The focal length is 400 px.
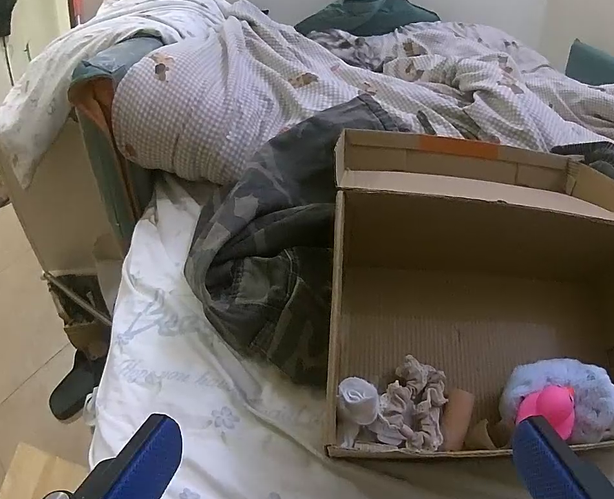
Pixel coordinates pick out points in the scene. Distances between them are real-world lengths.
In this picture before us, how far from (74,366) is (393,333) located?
33.13 inches

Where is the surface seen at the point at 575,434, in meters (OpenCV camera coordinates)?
(0.195, 0.130, 0.218)

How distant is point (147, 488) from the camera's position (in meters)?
0.081

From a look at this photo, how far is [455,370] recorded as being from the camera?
307 mm

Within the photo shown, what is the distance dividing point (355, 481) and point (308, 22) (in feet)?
4.716

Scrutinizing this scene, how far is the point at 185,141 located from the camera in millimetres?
472

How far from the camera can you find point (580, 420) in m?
0.219

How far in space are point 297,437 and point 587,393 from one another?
0.223 m

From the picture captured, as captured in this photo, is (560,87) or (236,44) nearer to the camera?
(236,44)

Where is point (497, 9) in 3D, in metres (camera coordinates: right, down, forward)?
(0.817, -1.130, 1.423)

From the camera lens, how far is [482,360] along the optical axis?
30.9cm

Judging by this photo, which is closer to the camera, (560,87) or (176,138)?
(176,138)

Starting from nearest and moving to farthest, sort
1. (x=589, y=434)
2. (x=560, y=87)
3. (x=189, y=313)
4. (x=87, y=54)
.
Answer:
(x=589, y=434) → (x=189, y=313) → (x=87, y=54) → (x=560, y=87)

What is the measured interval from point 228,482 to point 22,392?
912 mm

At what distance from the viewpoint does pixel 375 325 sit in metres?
0.336

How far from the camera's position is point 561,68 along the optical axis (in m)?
1.405

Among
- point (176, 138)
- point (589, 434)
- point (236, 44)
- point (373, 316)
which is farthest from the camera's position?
point (236, 44)

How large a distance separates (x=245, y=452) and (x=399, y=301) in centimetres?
18.6

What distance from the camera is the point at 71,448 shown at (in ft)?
2.295

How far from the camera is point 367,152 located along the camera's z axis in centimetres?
44.7

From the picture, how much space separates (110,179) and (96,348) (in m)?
0.526

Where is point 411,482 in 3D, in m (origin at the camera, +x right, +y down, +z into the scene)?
(0.073, 0.167, 0.244)
